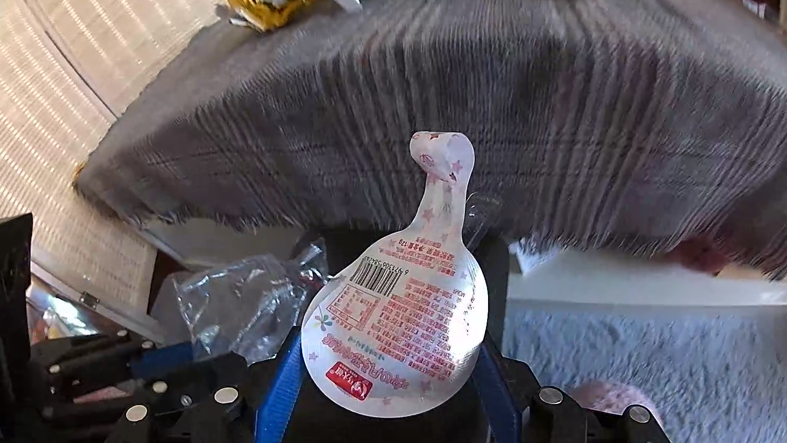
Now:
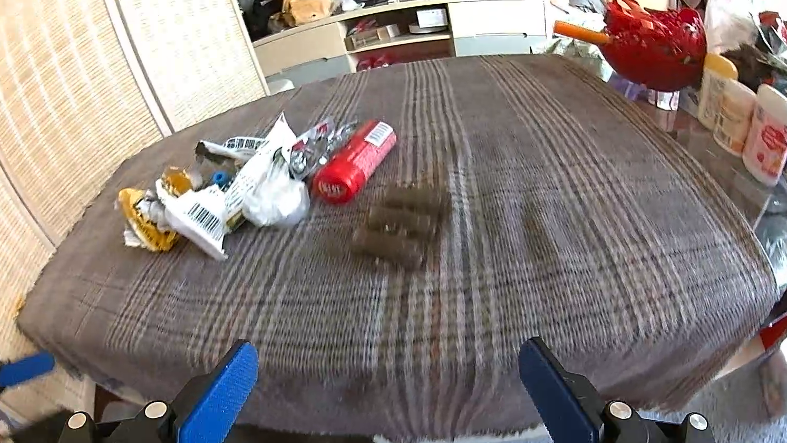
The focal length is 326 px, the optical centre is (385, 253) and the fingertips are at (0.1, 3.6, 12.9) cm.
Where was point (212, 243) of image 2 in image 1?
out of view
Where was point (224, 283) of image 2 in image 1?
[363, 17]
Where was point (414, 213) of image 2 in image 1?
out of view
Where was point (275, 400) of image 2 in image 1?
[421, 118]
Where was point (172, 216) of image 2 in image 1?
out of view
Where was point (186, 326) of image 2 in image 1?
[314, 47]
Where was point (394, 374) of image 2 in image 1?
[584, 45]
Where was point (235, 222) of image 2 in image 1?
out of view
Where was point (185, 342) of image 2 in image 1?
[313, 55]
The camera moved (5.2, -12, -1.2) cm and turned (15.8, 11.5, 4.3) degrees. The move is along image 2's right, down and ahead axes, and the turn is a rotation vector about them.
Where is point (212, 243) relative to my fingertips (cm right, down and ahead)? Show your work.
Same point in image 1: out of view, so can't triangulate
Depth ≈ 21.8 cm
Right of the camera ≈ -12.9 cm
Down from the camera ≈ -0.7 cm
From the fingertips = (right, down, depth) − fingertips = (-12.9, -0.7, 21.8) − (0.1, 3.6, 12.9) = (-13.0, -4.3, 8.9) cm
Is that point where the fingertips would close? no
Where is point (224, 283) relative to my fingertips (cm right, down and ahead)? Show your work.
Same point in image 1: (363, 17)
Lens distortion: too large to triangulate
Depth ≈ 20.9 cm
Right of the camera ≈ -11.3 cm
Down from the camera ≈ 2.2 cm
From the fingertips = (right, down, depth) − fingertips = (-11.3, 2.2, 20.9) − (0.1, 3.6, 12.9) = (-11.4, -1.4, 8.0) cm
Is that point where the fingertips would close? no
